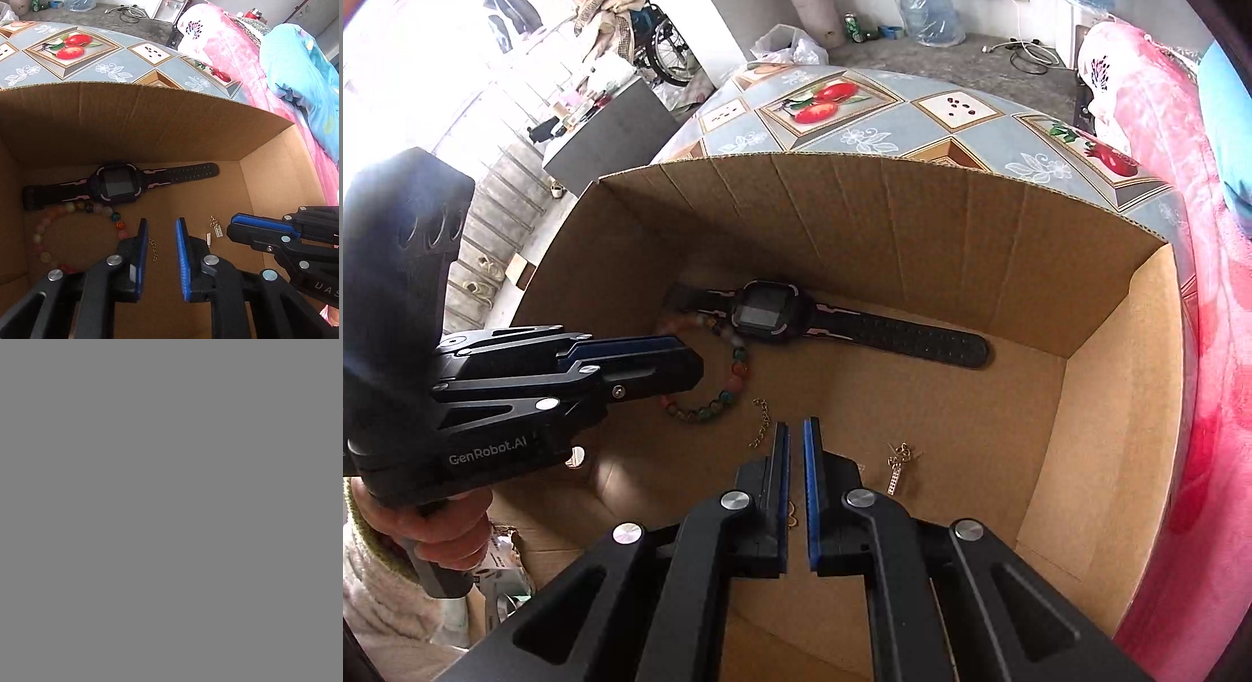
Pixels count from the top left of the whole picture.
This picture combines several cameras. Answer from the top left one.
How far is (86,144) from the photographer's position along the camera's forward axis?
0.156 m

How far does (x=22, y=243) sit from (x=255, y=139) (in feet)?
0.923

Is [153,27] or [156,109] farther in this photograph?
[153,27]

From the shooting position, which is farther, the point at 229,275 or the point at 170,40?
the point at 170,40

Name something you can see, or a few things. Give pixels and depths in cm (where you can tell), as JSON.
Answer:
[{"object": "bead bracelet", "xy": [74, 224]}, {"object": "thin chain", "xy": [154, 250]}, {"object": "cardboard box", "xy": [111, 124], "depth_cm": 14.2}, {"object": "watch", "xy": [116, 185], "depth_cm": 18.5}]

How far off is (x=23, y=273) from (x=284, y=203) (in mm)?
297

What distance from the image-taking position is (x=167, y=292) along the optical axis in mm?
173

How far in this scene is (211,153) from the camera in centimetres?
24.0

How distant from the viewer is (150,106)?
0.447 feet

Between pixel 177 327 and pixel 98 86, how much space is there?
0.781ft

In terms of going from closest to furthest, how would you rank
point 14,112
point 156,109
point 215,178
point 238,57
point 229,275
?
1. point 229,275
2. point 14,112
3. point 156,109
4. point 215,178
5. point 238,57

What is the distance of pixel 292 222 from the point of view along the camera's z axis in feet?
0.436

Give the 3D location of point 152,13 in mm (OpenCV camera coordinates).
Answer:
(-143, -1480, 1371)

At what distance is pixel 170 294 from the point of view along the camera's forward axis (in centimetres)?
17.4

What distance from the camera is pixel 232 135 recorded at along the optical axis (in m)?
0.206

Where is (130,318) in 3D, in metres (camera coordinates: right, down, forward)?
(-0.038, 0.148, 0.147)

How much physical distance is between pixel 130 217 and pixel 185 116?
0.113 metres

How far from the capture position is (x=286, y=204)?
8.43 inches
